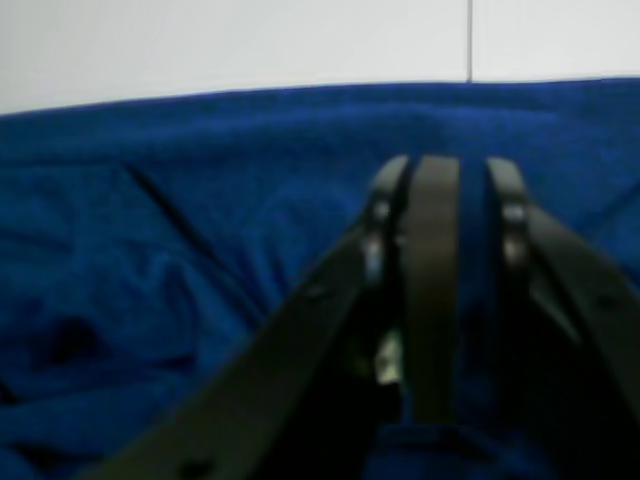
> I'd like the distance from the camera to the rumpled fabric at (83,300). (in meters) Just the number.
0.192
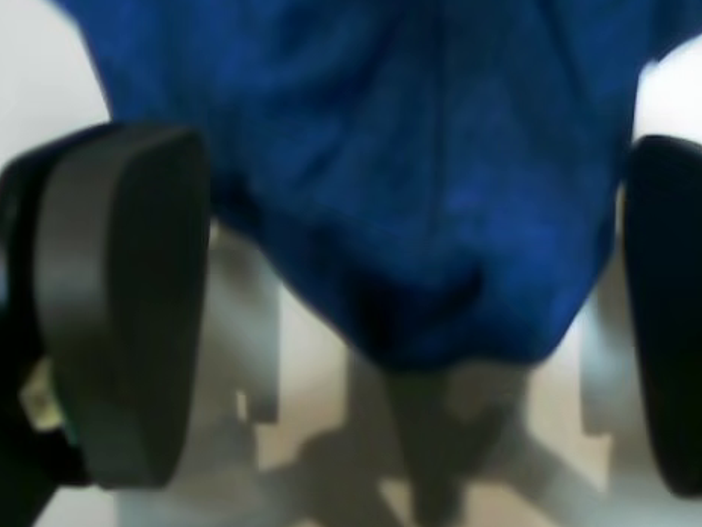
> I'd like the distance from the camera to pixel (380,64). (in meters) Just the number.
0.138
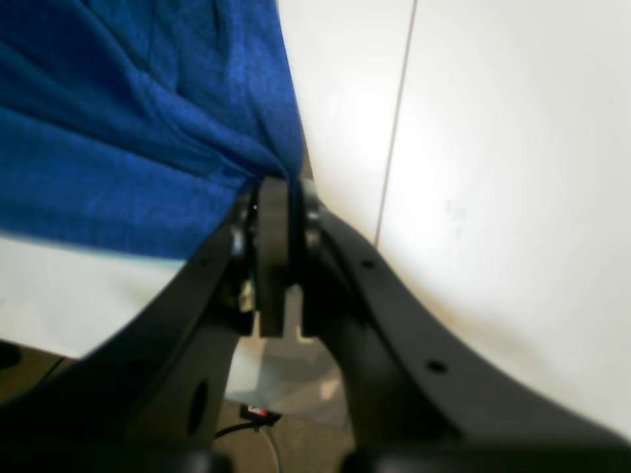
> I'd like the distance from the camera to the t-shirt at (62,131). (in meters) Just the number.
0.169
